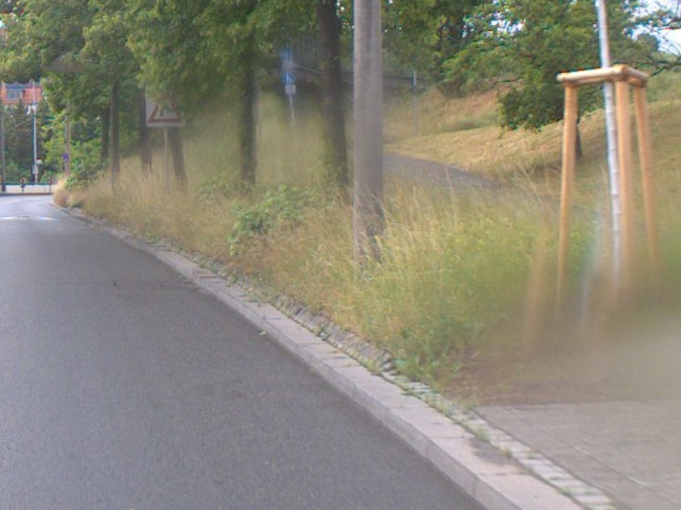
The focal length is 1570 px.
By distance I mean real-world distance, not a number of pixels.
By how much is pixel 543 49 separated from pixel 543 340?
21712mm

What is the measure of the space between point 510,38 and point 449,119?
20017 millimetres

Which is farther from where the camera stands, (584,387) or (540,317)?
(540,317)

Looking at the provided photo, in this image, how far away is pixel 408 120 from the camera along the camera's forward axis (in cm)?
5712

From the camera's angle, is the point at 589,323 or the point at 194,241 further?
the point at 194,241

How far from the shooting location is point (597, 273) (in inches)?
534

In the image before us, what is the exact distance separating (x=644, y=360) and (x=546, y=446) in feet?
8.79

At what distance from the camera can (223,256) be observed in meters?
22.5

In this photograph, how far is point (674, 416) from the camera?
8.99 m

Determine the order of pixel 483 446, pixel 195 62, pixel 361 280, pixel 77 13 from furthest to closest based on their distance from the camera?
pixel 77 13 → pixel 195 62 → pixel 361 280 → pixel 483 446

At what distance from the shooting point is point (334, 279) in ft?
50.5

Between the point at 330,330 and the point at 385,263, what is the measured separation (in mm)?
953

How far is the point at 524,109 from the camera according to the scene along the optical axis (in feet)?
118

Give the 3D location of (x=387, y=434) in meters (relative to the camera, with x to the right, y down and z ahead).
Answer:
(0.27, 1.00, 9.44)

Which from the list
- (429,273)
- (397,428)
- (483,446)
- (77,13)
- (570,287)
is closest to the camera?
(483,446)

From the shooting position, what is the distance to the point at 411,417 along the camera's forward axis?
9.39 meters

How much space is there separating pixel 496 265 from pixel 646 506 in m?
7.32

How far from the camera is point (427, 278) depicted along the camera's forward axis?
42.3 ft

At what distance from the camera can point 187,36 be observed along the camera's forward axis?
98.6 feet

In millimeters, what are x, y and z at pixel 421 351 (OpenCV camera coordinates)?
(553, 642, 11182)

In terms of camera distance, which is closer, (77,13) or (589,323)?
(589,323)

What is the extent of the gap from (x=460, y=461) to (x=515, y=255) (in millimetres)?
6852

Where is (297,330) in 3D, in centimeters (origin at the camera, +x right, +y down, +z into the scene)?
(-39, 64, 1433)
